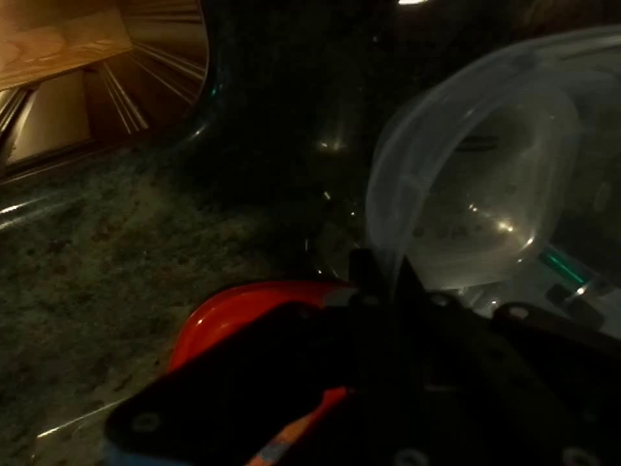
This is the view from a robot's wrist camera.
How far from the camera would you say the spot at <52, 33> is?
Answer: Around 101.3 centimetres.
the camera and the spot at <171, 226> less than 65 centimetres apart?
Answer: Yes.
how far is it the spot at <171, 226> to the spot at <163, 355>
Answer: Somewhere around 9.5 centimetres.
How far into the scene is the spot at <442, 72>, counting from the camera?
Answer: It's roughly 32.4 centimetres from the lens.
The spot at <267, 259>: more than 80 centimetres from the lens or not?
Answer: No.
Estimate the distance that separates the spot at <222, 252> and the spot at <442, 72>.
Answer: About 19.0 centimetres.
